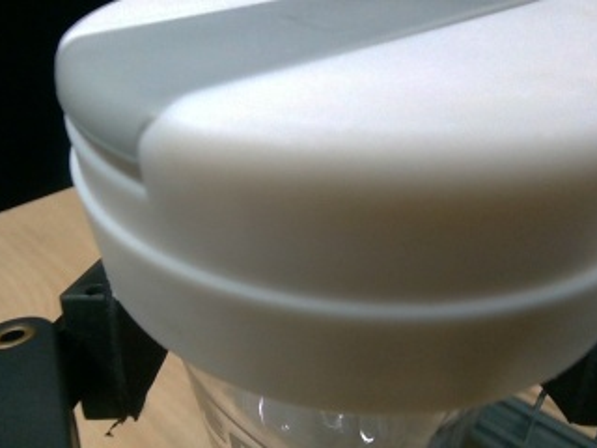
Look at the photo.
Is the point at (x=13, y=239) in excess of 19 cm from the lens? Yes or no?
Yes
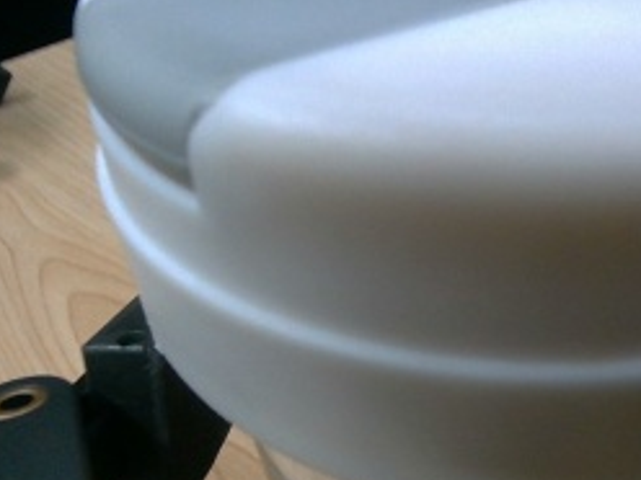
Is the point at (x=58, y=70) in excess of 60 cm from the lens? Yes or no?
No
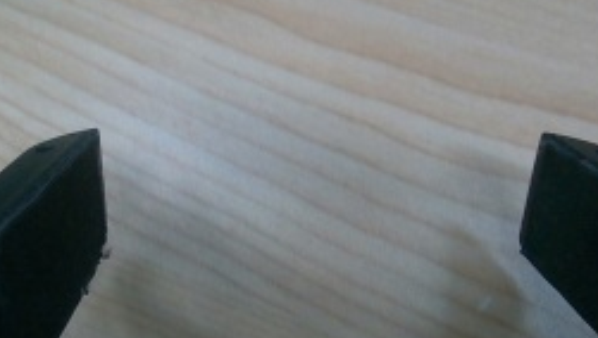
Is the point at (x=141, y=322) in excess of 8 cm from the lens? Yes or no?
Yes
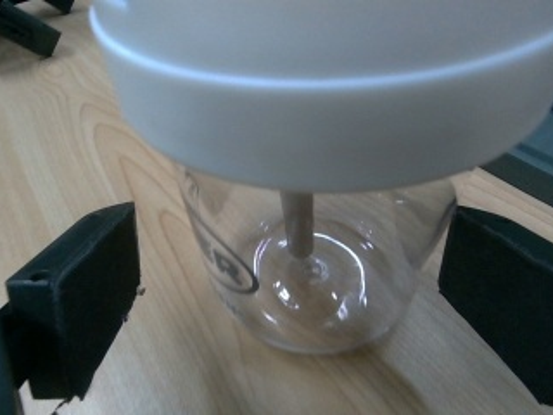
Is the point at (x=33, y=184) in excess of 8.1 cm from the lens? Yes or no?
Yes
